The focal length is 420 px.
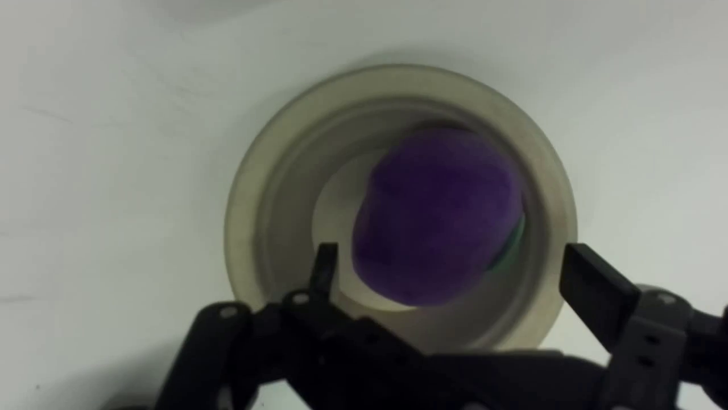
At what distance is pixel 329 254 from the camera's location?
144 mm

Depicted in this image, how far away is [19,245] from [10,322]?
0.04 meters

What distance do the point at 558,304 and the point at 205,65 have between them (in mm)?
207

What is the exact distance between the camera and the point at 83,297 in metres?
0.23

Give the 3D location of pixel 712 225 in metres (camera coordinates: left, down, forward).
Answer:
(-0.181, 0.010, 0.218)

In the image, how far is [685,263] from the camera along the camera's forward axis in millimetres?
221

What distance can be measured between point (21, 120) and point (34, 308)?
10.3 centimetres

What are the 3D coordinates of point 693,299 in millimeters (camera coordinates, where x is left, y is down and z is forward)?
(-175, 49, 224)

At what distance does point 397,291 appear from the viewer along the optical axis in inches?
6.84

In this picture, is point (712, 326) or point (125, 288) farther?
point (125, 288)

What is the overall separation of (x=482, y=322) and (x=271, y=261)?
10.8 cm

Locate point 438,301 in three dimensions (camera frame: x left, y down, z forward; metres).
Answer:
(-0.031, 0.040, 0.178)

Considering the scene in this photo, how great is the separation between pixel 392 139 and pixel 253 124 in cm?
7.3

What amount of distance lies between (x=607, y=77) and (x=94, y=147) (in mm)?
267

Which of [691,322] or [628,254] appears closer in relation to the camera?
[691,322]

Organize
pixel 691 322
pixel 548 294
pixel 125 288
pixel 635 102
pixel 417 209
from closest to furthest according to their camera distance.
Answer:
pixel 691 322 < pixel 417 209 < pixel 548 294 < pixel 635 102 < pixel 125 288

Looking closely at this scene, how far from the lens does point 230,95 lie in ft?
0.71

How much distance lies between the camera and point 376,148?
0.22 meters

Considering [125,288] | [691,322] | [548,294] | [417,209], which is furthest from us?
[125,288]

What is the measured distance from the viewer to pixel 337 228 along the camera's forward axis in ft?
0.73

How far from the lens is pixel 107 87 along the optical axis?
21.7 centimetres

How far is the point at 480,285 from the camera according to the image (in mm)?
214

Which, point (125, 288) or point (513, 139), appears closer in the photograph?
point (513, 139)
